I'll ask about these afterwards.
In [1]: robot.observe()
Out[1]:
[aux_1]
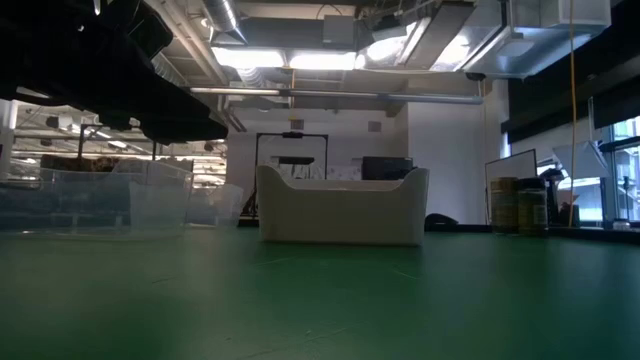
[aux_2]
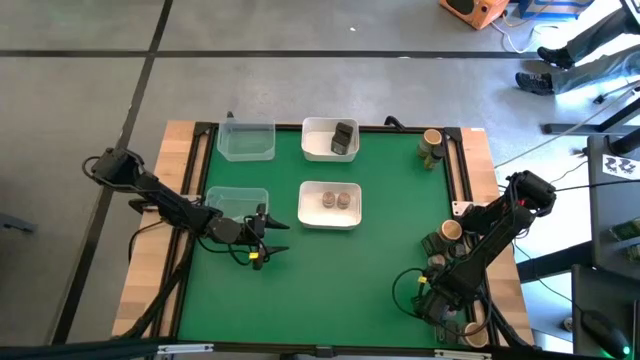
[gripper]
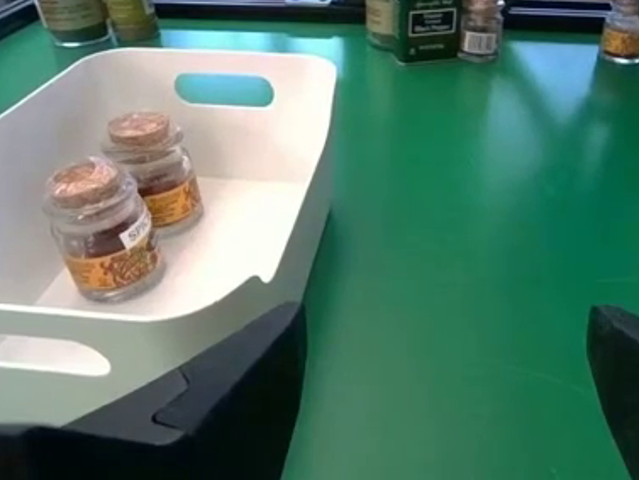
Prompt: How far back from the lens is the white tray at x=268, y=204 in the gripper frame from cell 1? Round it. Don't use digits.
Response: thirty-three centimetres

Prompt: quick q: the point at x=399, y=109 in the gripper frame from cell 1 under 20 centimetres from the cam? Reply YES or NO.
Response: NO

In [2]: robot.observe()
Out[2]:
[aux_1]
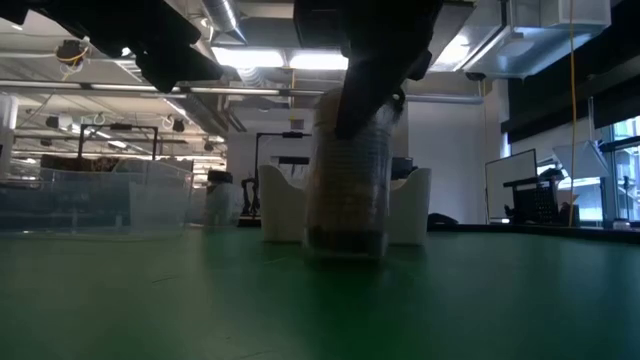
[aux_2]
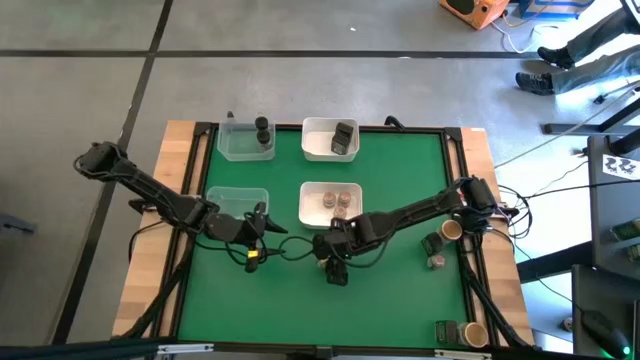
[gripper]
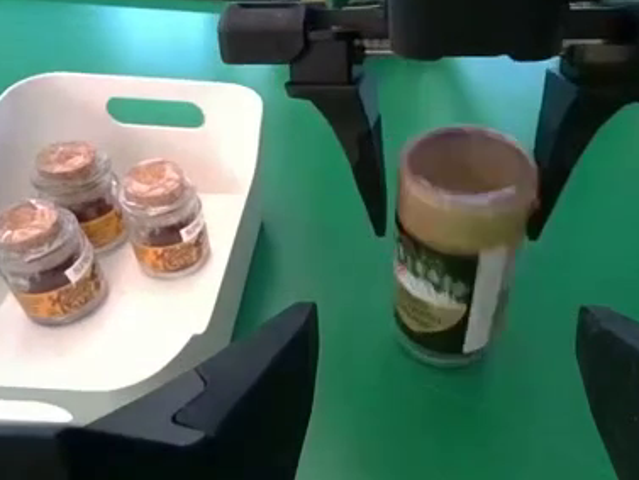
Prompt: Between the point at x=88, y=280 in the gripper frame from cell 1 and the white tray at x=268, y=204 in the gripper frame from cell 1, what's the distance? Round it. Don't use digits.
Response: eleven centimetres

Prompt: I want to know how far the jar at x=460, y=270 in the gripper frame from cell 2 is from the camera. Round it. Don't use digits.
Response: twenty-two centimetres

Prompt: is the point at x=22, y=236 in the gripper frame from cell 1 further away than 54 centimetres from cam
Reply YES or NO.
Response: NO

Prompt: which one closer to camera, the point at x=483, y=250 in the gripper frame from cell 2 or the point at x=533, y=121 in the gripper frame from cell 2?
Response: the point at x=483, y=250 in the gripper frame from cell 2

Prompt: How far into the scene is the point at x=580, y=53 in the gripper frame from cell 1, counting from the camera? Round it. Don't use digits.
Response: fifty centimetres

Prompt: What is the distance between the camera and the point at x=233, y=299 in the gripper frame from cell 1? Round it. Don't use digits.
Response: sixteen centimetres

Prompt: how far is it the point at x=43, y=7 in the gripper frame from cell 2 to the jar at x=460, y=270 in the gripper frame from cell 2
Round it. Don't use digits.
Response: fifty-six centimetres

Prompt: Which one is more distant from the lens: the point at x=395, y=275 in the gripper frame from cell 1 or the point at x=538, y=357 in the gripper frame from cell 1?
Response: the point at x=395, y=275 in the gripper frame from cell 1

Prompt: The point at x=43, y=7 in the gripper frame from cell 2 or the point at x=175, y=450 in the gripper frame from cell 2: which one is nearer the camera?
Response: the point at x=175, y=450 in the gripper frame from cell 2

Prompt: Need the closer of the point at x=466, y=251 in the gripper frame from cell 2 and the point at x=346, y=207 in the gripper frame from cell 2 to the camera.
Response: the point at x=466, y=251 in the gripper frame from cell 2

